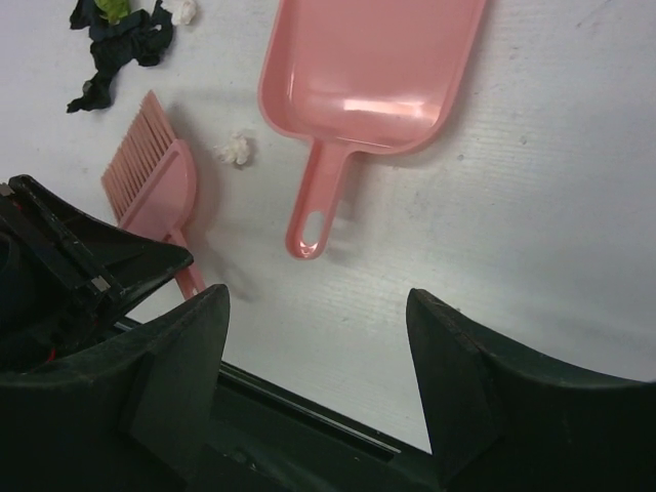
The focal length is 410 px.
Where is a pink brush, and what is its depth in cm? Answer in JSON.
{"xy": [149, 179], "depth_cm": 33.7}
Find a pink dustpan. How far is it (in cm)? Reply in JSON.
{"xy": [363, 74], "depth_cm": 28.4}
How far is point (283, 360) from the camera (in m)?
0.334
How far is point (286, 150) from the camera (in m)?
0.316
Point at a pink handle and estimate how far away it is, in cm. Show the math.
Position in the image: (322, 185)
Opposite edges: (300, 259), (335, 143)
Span in pixels = √((335 - 300)² + (259 - 143)²) = 121 px
Real span ≈ 8.2 cm
Distance = focal length × real span / span in pixels = 410 × 8.2 / 121 = 27.8 cm
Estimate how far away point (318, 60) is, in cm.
29.8
